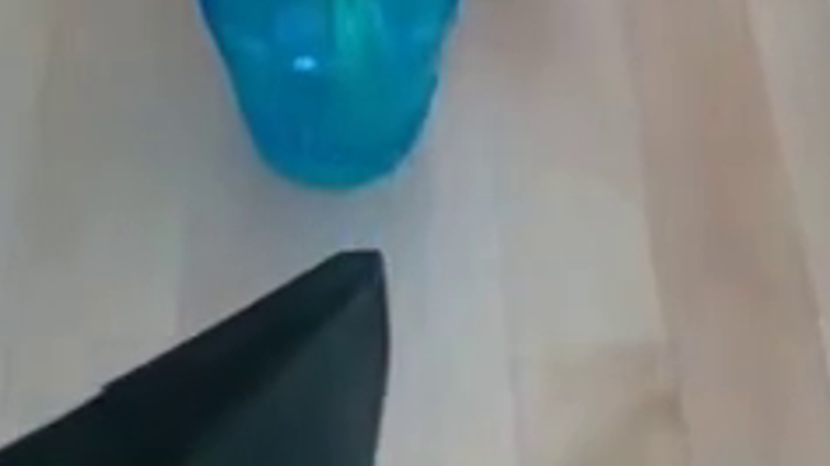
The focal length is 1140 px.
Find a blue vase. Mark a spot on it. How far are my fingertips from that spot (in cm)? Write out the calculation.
Where the fingertips would meet: pixel (696, 319), depth ≈ 10.9 cm
Blue vase: pixel (327, 5), depth ≈ 28.5 cm
Forward = object depth − fingertip depth = 28.5 − 10.9 = 17.6 cm
Right of the fingertips ≈ -7.5 cm
Down from the fingertips ≈ -4.8 cm
Straight-line distance = √(forward² + right² + down²) = √(17.6² + (-7.5)² + (-4.8)²) = 19.7 cm
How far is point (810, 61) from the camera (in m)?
0.406
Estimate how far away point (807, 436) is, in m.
0.329
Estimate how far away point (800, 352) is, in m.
0.343
